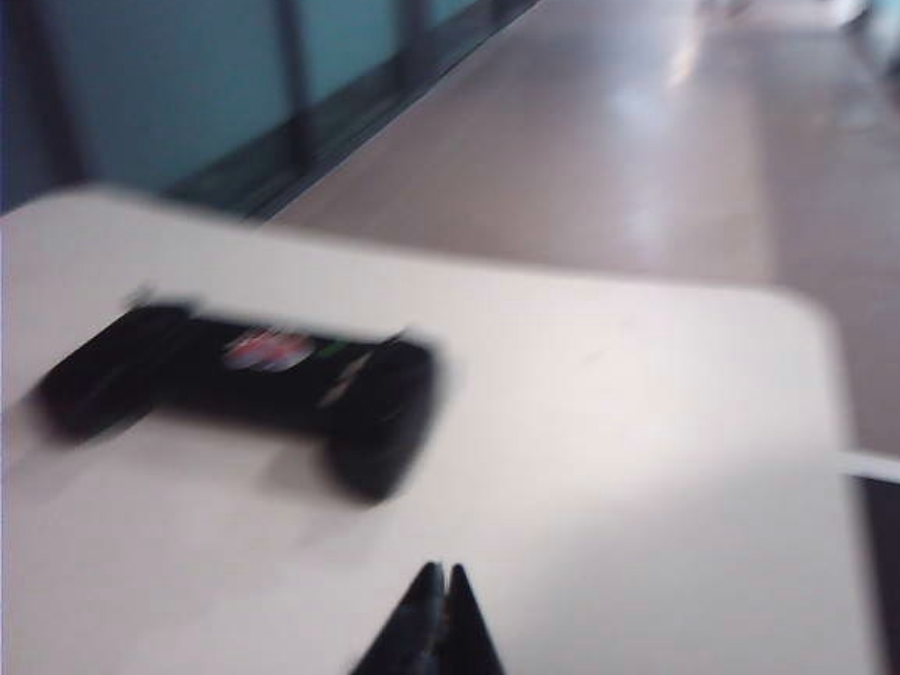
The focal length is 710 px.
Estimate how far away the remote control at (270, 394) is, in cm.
41.6
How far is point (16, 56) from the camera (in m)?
1.36
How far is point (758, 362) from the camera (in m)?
0.49
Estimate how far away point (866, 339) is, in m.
1.80
